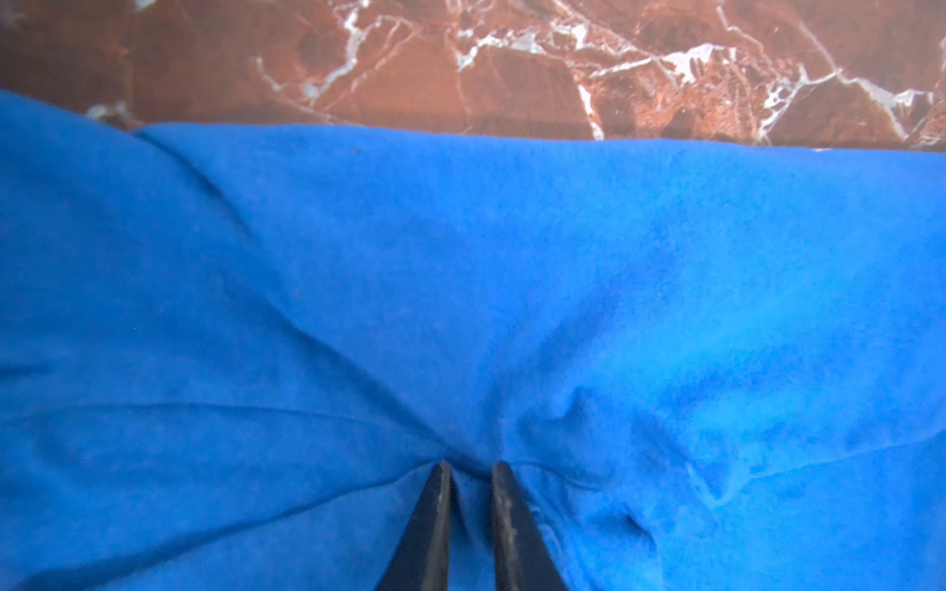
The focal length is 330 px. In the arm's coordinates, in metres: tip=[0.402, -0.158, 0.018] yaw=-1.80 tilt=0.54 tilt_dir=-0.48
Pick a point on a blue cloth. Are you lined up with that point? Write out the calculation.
Blue cloth: at (297, 312)
Spot straight below the gripper: (468, 485)
Error right in the picture ≈ -0.045 m
Error up in the picture ≈ 0.046 m
Picture right, in the arm's axes = (cos(yaw), sin(yaw)) = (cos(-1.80), sin(-1.80)) = (-0.227, -0.974)
Picture up, in the arm's axes = (-sin(yaw), cos(yaw)) = (0.974, -0.227)
Move = error right · picture right + error up · picture up = -0.045 · (-0.227, -0.974) + 0.046 · (0.974, -0.227) = (0.055, 0.033) m
New position = tip + move = (0.402, -0.158) + (0.055, 0.033) = (0.457, -0.125) m
Length of the move = √(0.055² + 0.033²) = 0.064 m
Lined up (within 0.02 m)? 0.064 ≥ 0.02, so no
